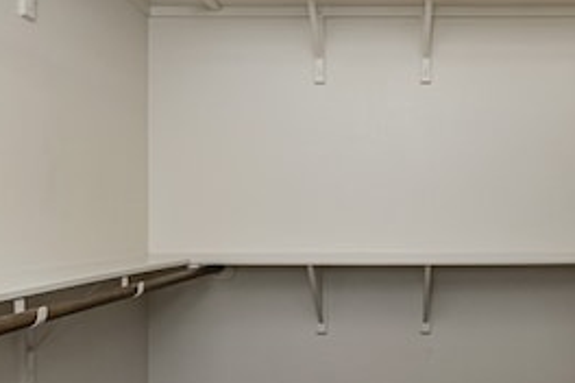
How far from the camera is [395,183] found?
2543 millimetres

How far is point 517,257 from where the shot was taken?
2226mm

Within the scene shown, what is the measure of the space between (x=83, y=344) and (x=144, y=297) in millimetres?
518

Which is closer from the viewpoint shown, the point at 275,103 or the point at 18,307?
the point at 18,307

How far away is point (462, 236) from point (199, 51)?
1.21 meters

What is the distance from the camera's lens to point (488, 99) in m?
2.53

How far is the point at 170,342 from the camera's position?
2585mm

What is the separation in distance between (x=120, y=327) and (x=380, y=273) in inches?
37.8

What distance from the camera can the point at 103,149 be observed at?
2.23 meters

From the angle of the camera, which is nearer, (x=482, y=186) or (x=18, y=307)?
(x=18, y=307)

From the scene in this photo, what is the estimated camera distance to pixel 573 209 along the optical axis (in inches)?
98.0

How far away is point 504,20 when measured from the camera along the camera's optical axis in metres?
2.54

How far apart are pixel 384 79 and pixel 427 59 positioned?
0.56 ft

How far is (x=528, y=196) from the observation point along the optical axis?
2.51m

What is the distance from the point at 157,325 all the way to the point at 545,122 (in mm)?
1635

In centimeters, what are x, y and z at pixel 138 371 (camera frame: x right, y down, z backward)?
(-55, 67, -248)

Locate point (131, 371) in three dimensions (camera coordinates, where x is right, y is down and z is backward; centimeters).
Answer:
(-56, 65, -242)

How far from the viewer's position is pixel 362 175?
255cm

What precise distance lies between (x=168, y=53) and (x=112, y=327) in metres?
1.06

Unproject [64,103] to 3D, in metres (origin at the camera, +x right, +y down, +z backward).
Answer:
(-0.63, -0.24, -1.97)
